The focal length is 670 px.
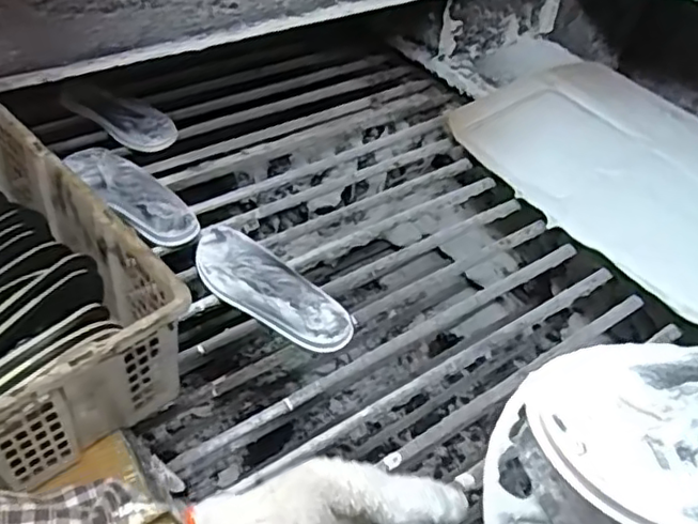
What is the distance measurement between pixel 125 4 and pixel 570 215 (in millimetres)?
745

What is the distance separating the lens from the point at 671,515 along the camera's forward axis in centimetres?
29.7

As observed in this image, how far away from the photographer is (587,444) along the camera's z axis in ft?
1.022

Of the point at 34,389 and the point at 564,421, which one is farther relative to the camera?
the point at 34,389

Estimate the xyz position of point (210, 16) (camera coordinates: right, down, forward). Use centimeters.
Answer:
(-21.2, -37.4, 101.5)

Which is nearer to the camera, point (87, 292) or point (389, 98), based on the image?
point (87, 292)

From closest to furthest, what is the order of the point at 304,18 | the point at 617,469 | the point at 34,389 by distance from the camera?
the point at 617,469, the point at 34,389, the point at 304,18

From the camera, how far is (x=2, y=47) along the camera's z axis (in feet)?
2.888

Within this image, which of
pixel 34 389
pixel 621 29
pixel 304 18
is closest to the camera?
pixel 34 389

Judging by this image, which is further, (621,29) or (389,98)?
(621,29)

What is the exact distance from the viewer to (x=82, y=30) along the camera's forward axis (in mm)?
921

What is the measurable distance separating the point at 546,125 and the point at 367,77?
0.410 m

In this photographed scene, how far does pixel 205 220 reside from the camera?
1078 millimetres

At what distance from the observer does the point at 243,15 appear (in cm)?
104.0

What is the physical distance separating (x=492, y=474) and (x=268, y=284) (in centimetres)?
53.5

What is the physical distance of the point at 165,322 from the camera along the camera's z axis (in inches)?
24.47

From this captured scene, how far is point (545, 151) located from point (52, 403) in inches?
35.29

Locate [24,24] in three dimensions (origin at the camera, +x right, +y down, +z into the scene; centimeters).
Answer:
(-42.7, -31.3, 87.4)

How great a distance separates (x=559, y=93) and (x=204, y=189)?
0.695 m

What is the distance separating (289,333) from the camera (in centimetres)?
86.5

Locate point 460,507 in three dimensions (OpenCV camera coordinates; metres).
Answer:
(0.073, 0.161, 0.438)

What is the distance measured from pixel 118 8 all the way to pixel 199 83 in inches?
16.33

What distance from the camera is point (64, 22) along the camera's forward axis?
0.902 meters
